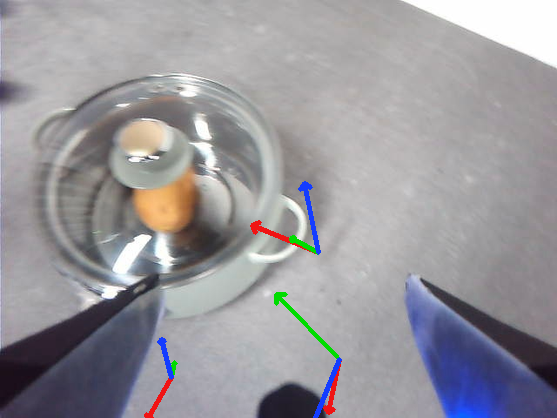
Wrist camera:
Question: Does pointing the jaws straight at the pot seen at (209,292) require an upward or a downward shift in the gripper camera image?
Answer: down

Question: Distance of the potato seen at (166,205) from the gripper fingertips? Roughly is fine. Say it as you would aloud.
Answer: thirty centimetres

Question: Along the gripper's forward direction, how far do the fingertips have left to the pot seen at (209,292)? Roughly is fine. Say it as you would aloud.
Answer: twenty-one centimetres

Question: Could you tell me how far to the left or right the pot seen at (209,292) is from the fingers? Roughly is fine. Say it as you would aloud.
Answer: left by seven centimetres

